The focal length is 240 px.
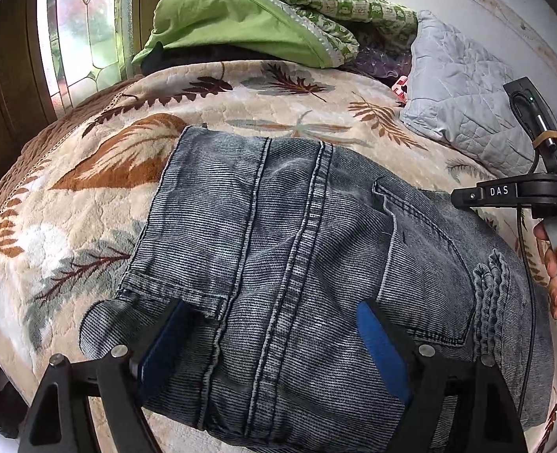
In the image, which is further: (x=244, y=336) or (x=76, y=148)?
(x=76, y=148)

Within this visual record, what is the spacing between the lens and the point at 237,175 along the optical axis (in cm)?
14.1

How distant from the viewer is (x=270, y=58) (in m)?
0.371

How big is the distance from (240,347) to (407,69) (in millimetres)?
703

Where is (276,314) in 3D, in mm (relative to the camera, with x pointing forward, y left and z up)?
(97, 1, -37)

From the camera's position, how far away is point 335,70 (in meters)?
0.439

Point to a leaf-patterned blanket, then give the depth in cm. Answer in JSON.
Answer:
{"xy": [87, 210], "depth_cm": 15.0}

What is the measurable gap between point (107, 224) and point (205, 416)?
0.483ft

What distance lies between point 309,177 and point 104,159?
0.192 meters

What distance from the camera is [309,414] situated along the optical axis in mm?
76

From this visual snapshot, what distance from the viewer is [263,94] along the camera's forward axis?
343 mm

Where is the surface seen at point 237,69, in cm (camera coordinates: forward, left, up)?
(33.3, 6.5, 25.8)

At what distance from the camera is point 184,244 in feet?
0.387

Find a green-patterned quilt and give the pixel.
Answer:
(343, 0)

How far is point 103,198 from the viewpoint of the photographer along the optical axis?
159 millimetres

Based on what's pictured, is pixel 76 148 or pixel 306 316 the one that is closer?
pixel 306 316

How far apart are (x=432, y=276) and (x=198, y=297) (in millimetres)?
137

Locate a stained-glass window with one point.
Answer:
(83, 32)

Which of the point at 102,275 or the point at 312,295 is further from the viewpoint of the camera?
the point at 102,275

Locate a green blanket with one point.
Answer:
[241,24]

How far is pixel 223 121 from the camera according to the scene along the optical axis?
10.39 inches
